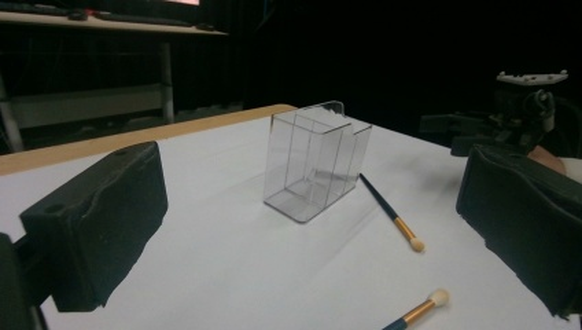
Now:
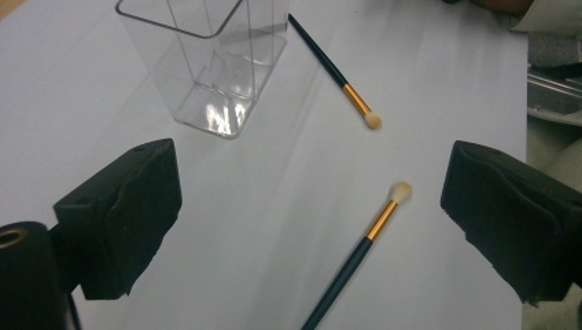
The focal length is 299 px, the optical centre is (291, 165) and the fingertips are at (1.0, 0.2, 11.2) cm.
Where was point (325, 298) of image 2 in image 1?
out of view
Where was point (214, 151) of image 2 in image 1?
[285, 227]
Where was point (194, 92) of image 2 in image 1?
[282, 192]
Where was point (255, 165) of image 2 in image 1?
[313, 244]
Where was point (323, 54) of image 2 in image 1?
[382, 198]
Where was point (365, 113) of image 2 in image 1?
[411, 238]
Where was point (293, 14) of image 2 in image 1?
[363, 174]
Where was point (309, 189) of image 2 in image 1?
[354, 272]
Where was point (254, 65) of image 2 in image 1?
[329, 192]
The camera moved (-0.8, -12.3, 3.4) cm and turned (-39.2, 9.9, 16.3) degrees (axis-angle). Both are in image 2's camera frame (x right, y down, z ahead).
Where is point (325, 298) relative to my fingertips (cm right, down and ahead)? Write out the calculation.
Same point in image 1: out of view, so can't triangulate
Depth by eye: about 19.3 cm
Right of the camera = (x - centre x) * depth / focal length = (325 - 291) * 19.3 / 299 = 2.2 cm
Down from the camera = (y - centre y) * depth / focal length = (298 - 165) * 19.3 / 299 = 8.6 cm
Offset = (right, down, depth) - fingertips = (2.2, 8.6, 19.3) - (1.0, 0.2, 11.2) = (1.2, 8.4, 8.1) cm
Between the fingers? no
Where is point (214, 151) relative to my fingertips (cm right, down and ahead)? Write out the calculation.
Same point in image 1: (285, 227)
Lens distortion: small
Without the rotation = (285, 227) rotated by (39.2, -9.9, -16.3) degrees = (215, 19)
Parallax in y = 19 - 151 = -132 px
Pixels from centre = 19 - 165 = -146 px
Depth = (focal length * move down - pixels from centre * move ahead) / parallax = (299 * (-12.3) - (-146) * 3.4) / (-132) = (-3677.7 - (-496.4)) / (-132) = -3181.3 / (-132) = 24.1 cm
Right of the camera = (x - centre x) * depth / focal length = (214 - 291) * 24.1 / 299 = -6.2 cm
Down from the camera = (y - centre y) * depth / focal length = (151 - 165) * 24.1 / 299 = -1.1 cm
Offset = (right, down, depth) - fingertips = (-6.2, -1.1, 24.1) - (1.0, 0.2, 11.2) = (-7.2, -1.3, 12.9) cm
Between the fingers? no
